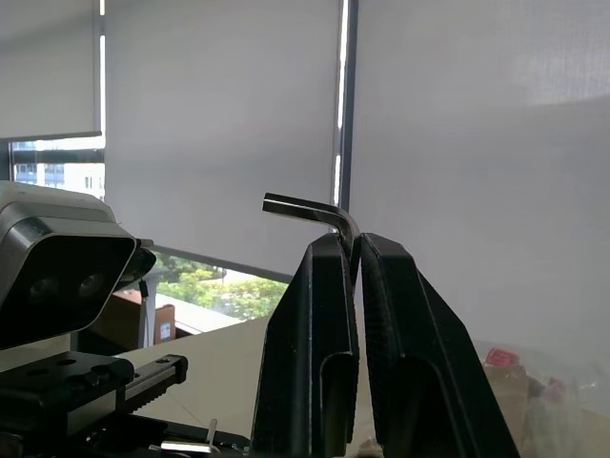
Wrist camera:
Prompt: What is the distance between the camera and the surface at 408,268? A rough figure will do.
Response: Estimated at 7 centimeters.

Prompt: What distance is the surface at 324,109 from the camera at? A rough figure will do.
Response: I'd estimate 85 centimeters.

Prompt: Quick one: depth of the surface at 46,229? A rough figure will do.
Response: 11 centimeters or so.

Prompt: How much farther from the viewer is the surface at 73,290 than the surface at 394,281? A rough figure will do.
Response: That's about 6 centimeters.

Prompt: Quick one: depth of the surface at 67,229? A rough figure will do.
Response: 12 centimeters from the camera.

